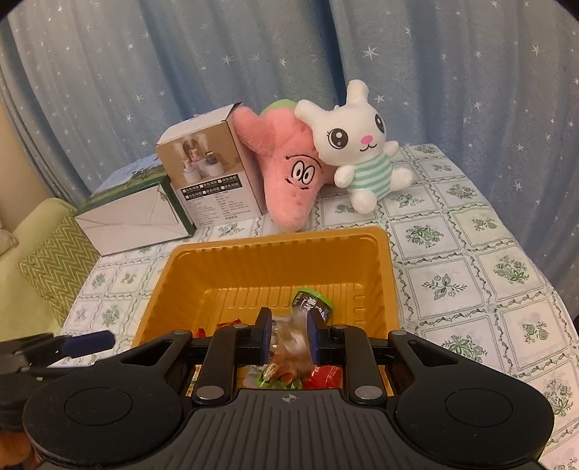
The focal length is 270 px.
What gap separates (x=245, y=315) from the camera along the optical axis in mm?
321

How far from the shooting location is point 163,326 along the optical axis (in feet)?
0.938

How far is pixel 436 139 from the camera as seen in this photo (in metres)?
0.529

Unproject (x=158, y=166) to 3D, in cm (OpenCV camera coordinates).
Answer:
(-25.0, -16.1, 45.9)

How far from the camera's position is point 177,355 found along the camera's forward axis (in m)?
0.074

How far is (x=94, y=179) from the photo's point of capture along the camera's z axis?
3.161 ft

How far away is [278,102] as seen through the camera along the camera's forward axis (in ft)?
1.332

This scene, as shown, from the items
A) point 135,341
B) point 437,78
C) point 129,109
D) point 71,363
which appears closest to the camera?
point 135,341

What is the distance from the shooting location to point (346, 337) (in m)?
0.088

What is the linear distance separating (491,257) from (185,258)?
15.70 inches

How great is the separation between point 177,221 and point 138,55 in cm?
54.0

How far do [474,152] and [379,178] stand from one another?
389 mm

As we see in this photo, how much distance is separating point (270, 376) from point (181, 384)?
0.550ft

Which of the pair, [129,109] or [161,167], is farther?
[129,109]

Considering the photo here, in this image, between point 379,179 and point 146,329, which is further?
point 379,179

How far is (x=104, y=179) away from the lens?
96.2 centimetres

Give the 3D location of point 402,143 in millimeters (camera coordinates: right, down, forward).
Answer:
(250, -234, 525)
